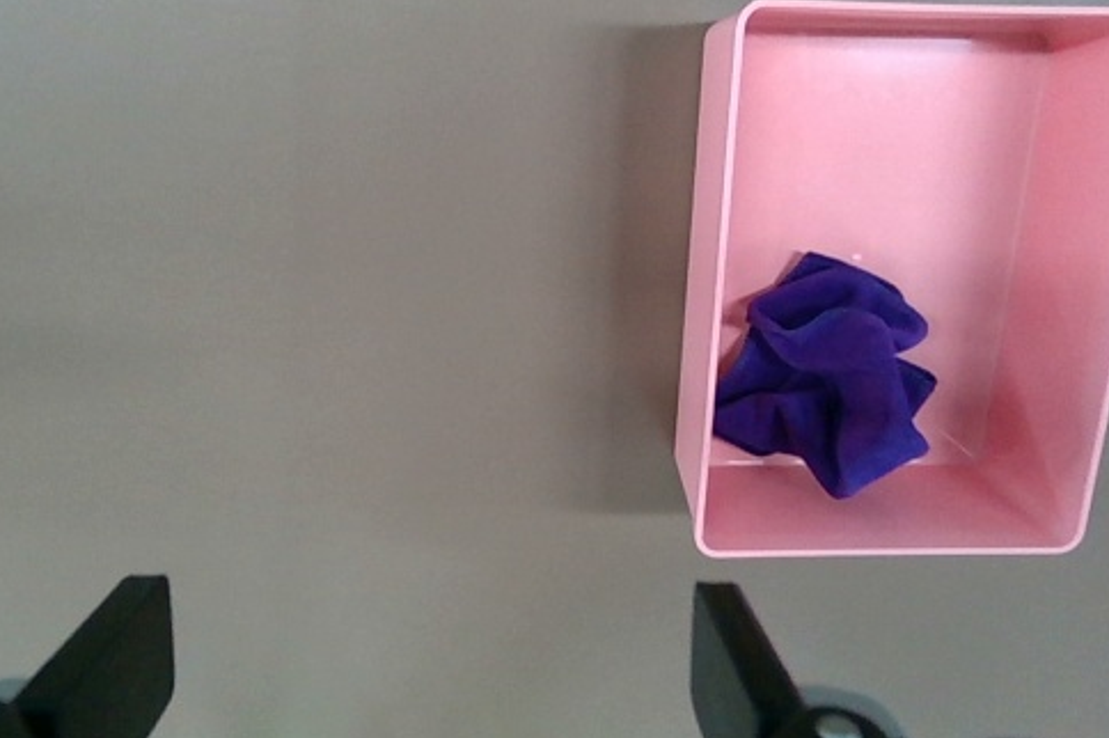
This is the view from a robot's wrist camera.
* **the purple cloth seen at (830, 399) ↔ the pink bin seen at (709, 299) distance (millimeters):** 137
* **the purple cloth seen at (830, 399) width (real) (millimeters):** 115
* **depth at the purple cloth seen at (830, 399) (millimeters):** 579
